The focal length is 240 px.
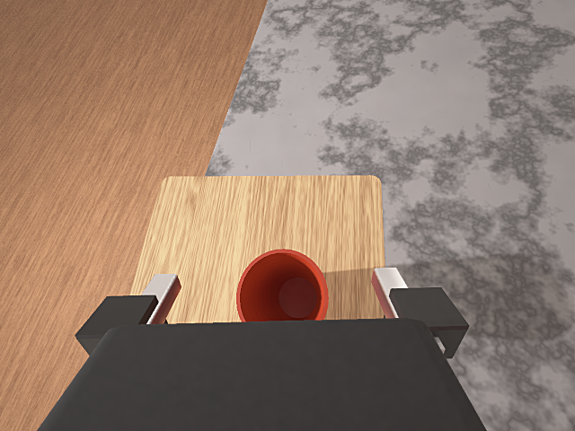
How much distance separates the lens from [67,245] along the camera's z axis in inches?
54.56

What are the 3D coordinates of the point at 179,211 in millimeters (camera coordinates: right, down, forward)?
(-155, -6, 345)

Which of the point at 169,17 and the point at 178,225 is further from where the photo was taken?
the point at 169,17

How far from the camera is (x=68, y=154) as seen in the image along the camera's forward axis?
1.633 metres

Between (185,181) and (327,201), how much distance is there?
0.698ft

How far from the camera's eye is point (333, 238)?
0.295m

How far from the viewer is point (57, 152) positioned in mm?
1660

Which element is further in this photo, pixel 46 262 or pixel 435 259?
pixel 46 262

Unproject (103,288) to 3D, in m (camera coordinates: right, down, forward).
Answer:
(-0.960, 0.383, 1.256)

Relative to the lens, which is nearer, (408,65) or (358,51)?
(408,65)

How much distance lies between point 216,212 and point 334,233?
0.163 meters

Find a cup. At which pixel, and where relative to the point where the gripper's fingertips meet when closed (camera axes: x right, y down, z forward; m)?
[282,288], offset (0.001, 0.051, 0.145)

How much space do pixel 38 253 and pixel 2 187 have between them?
683 millimetres

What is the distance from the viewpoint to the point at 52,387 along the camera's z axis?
1.131 meters

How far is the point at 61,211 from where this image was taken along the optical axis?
1478 mm

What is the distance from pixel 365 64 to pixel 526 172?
263 millimetres

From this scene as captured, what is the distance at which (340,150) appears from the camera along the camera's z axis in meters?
0.334

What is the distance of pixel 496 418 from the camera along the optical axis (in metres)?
0.216
